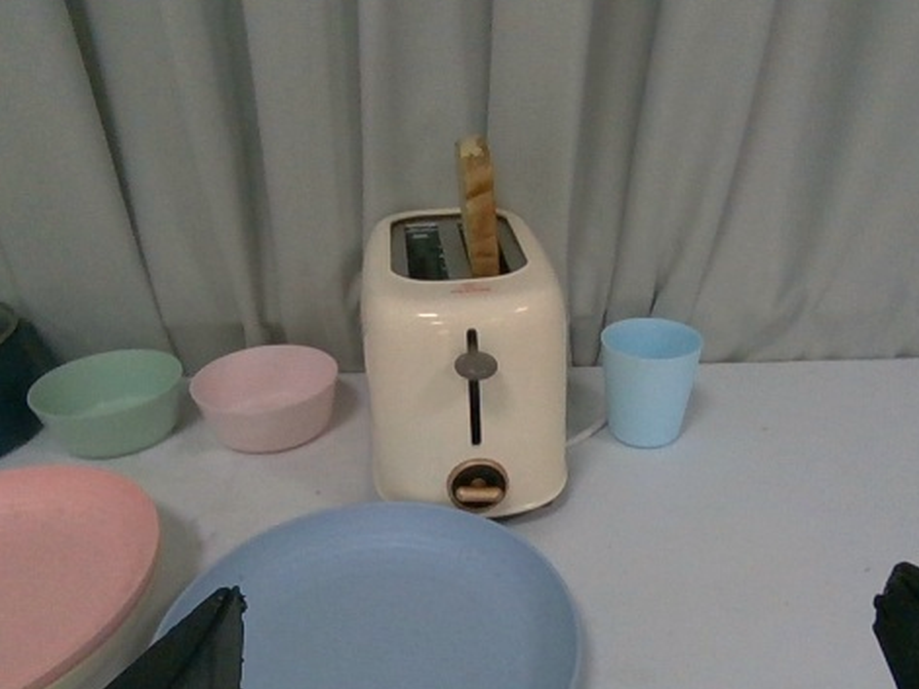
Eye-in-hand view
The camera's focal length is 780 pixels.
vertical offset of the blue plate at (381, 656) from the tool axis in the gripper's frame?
26.0cm down
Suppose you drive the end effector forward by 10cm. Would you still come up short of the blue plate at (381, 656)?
yes
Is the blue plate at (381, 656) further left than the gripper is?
yes
